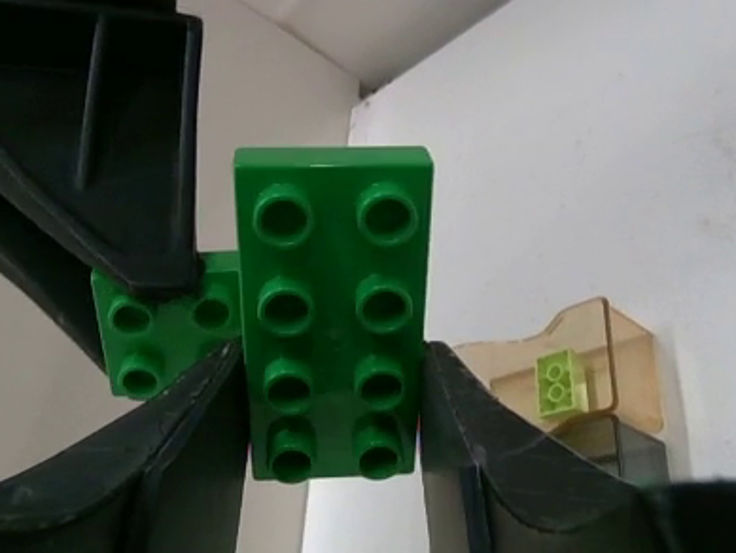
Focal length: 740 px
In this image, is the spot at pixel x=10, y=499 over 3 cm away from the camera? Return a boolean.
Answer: true
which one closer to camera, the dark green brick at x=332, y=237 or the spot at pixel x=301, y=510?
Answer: dark green brick at x=332, y=237
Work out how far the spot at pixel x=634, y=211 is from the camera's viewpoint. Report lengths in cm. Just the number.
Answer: 58
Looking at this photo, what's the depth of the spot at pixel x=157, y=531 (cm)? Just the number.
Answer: 8
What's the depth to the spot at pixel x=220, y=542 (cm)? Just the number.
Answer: 11
